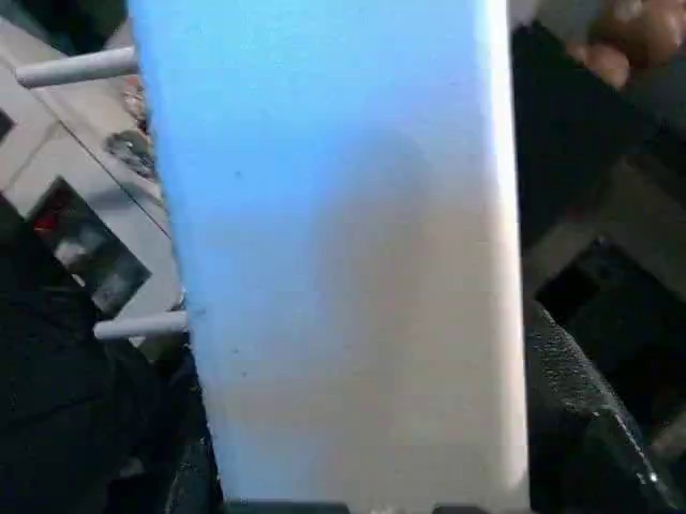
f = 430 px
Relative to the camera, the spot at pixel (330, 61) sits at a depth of 2.0 in.
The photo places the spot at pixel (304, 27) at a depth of 2.0 in.
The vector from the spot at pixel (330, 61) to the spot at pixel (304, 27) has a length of 0.2 in.
